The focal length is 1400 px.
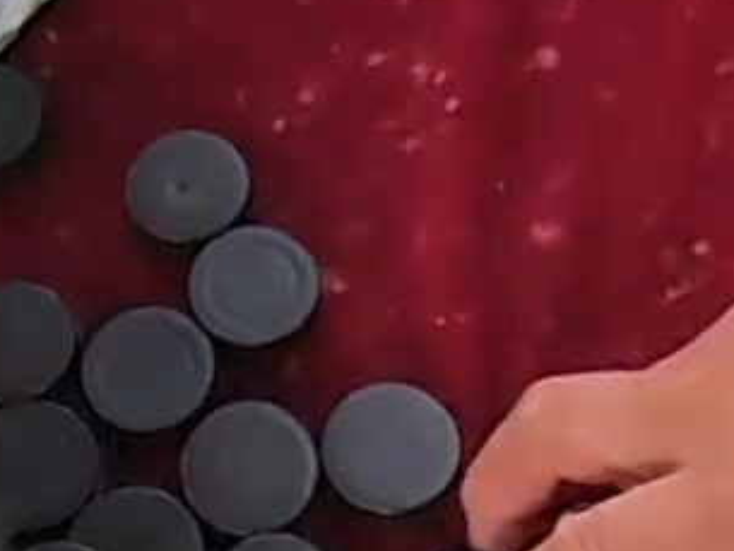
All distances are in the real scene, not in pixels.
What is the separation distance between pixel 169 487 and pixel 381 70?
0.136 m

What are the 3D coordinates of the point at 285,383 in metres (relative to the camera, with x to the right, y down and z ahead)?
(-0.020, 0.027, 0.344)

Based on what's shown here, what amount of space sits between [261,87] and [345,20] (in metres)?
0.032

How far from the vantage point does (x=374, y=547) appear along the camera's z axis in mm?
326

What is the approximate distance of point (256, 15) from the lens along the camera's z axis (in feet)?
1.318

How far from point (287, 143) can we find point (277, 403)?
0.080 m

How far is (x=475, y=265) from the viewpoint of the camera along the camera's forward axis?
1.194 feet

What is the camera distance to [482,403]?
340mm

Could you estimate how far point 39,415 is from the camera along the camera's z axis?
1.096 ft

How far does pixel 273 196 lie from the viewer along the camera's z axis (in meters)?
0.372

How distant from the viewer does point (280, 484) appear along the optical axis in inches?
12.93

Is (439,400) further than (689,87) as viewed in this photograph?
No

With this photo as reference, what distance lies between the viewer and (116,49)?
15.49 inches

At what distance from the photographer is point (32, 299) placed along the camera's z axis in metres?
0.348

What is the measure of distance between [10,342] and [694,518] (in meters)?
0.168

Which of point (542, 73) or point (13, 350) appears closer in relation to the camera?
point (13, 350)

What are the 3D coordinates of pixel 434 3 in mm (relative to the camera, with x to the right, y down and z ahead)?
(19, -78, 404)

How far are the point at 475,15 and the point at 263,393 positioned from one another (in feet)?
0.434

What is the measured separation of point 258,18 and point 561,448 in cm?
16.6

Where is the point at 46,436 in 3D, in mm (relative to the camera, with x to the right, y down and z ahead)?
(-77, 39, 331)

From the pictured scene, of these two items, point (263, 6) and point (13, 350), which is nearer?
point (13, 350)
